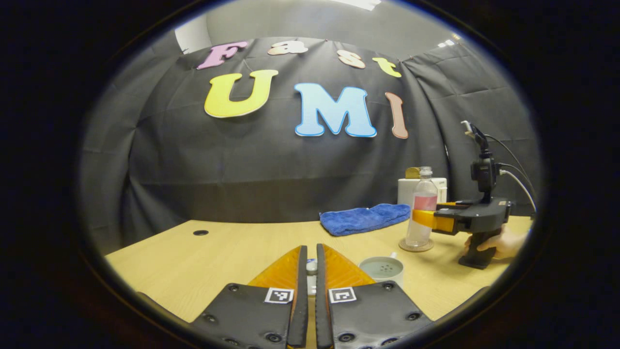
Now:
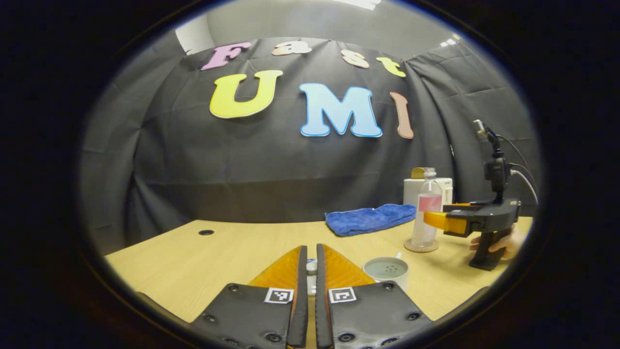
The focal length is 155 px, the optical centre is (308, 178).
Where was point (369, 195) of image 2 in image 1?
[363, 195]
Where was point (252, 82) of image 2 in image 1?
[247, 82]
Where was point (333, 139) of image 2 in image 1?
[328, 139]
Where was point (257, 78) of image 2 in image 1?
[253, 78]
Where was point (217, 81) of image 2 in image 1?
[212, 80]
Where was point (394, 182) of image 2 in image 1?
[388, 182]
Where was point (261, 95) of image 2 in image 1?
[256, 95]
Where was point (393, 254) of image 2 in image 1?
[387, 253]
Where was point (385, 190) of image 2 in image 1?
[380, 190]
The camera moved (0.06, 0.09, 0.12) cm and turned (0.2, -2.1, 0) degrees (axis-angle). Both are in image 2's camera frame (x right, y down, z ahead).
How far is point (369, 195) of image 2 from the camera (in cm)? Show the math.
In image 1: (363, 195)
Lens distortion: small
With the camera's turn undone = (363, 195) rotated by (-0.2, 2.1, 0) degrees = (370, 196)
Parallax in x = 370 - 369 = 1 px, too small to triangulate
Estimated depth: about 64.5 cm
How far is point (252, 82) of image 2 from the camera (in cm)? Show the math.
In image 1: (247, 82)
Lens distortion: too large to triangulate
Estimated depth: about 56.1 cm
